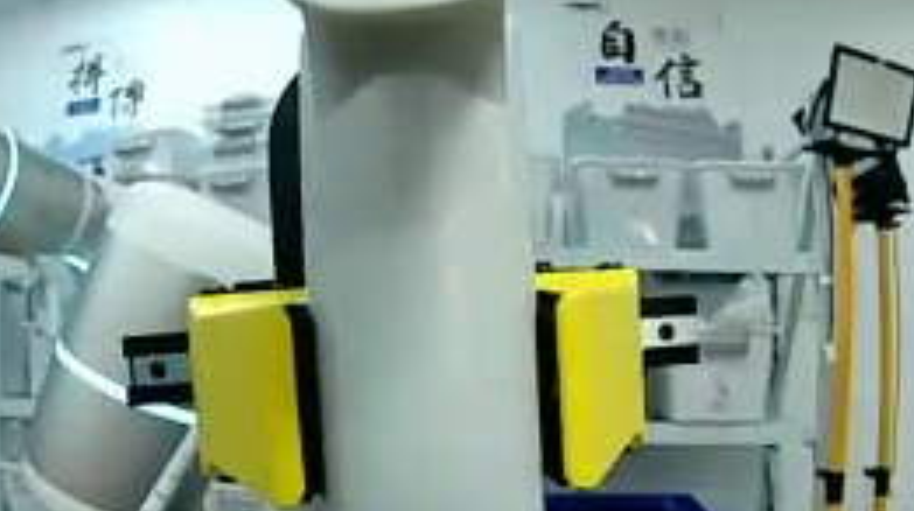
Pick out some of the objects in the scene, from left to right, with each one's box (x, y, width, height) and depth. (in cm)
white storage bin: [196, 161, 74, 63]; 185.6 cm
white storage bin: [574, 161, 109, 95]; 177.6 cm
white storage bin: [648, 280, 129, 144]; 166.2 cm
white storage bin: [693, 161, 112, 98]; 171.8 cm

